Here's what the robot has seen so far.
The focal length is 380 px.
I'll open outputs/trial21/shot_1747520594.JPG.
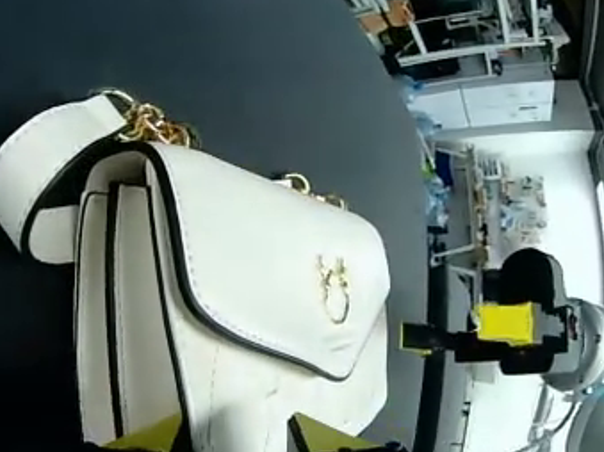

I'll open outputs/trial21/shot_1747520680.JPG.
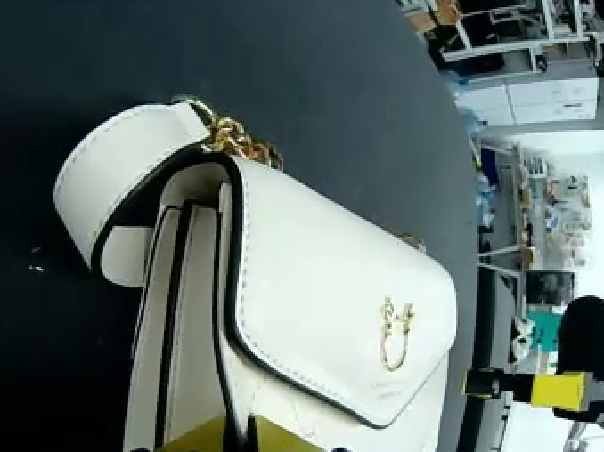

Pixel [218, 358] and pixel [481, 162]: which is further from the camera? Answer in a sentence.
Pixel [481, 162], it's more distant.
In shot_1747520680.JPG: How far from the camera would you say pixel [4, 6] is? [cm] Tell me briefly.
Estimated at 7.9 cm.
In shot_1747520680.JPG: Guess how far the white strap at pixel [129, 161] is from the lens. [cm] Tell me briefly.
Approximately 9.2 cm.
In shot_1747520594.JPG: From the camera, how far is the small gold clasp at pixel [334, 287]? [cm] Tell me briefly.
15.8 cm or so.
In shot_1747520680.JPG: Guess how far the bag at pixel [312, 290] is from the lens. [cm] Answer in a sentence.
It's roughly 11.1 cm from the lens.
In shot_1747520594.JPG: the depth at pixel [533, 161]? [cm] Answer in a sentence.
The camera is 470.0 cm from pixel [533, 161].
